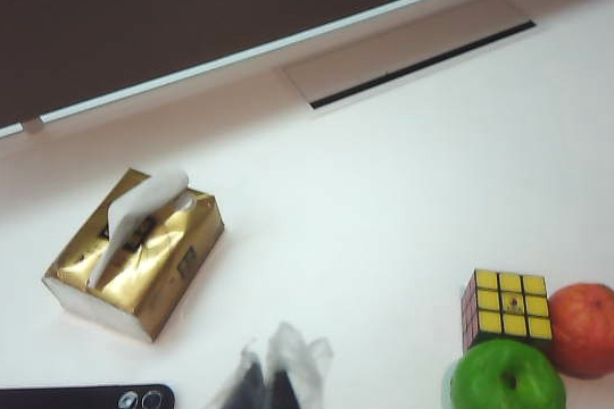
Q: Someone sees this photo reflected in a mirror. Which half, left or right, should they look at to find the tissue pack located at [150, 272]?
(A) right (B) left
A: (A)
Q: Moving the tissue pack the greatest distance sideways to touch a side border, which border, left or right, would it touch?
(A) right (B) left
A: (A)
